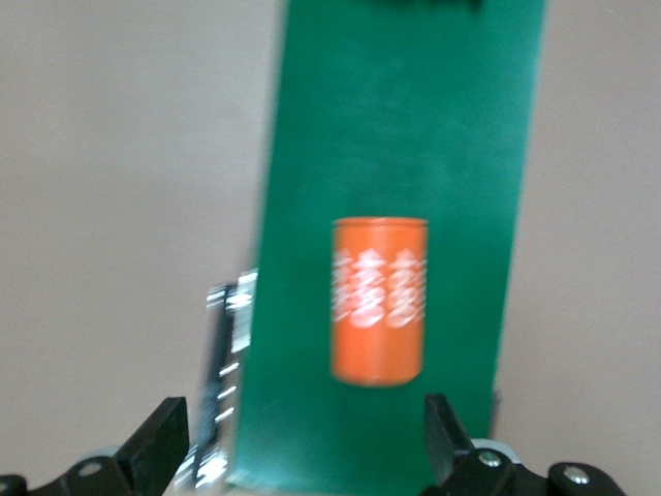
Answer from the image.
Relative to my fingertips, how far to the side is the orange cylinder at pixel (x=378, y=299)? No need to be exact.
Answer:
right 3 cm
What distance along the pointing axis separates the jaws from the orange cylinder at pixel (x=378, y=299)? No need to be exact.
Answer:
5 cm
How big a vertical shift, in the gripper's own frame, aims the gripper at the orange cylinder at pixel (x=378, y=299)? No need to be exact.
Answer:
up 3 cm
